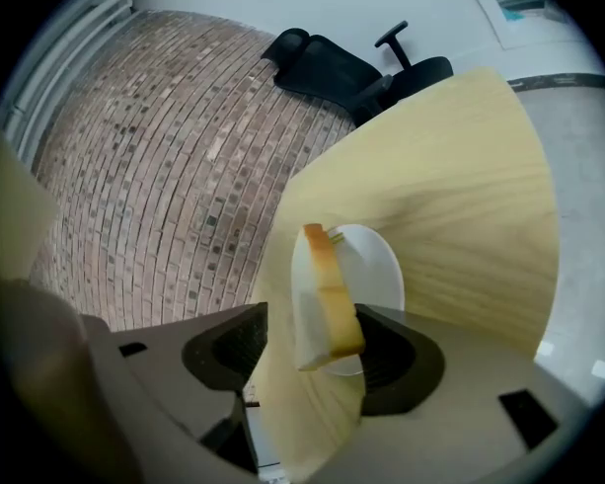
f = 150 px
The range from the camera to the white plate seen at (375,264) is 13.3cm.
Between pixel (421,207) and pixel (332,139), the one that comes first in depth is pixel (421,207).
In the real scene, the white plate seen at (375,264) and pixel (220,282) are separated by 77.6cm, point to point.
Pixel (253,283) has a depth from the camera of 77.9cm.
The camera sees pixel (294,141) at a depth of 73.5cm.
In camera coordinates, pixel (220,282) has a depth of 70.5cm.
